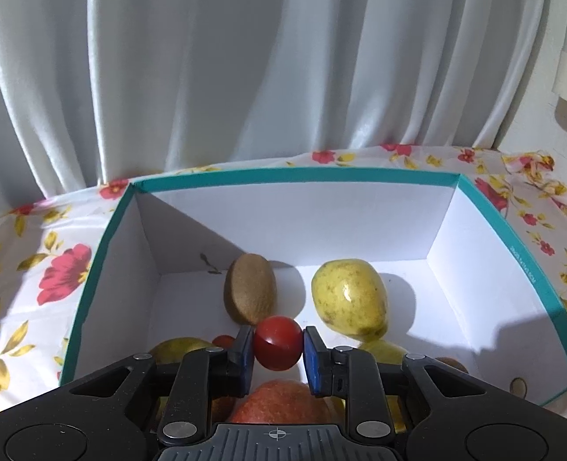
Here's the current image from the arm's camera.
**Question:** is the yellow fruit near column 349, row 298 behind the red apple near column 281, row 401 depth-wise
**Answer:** Yes.

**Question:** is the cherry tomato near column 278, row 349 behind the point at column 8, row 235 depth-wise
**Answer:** No.

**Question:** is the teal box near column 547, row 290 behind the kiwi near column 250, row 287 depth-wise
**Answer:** No.

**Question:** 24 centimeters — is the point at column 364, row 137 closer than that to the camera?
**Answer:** No.

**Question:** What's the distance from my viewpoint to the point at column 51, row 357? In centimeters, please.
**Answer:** About 22.2 centimeters.

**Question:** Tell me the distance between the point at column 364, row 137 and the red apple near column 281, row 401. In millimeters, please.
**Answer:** About 430 millimeters.

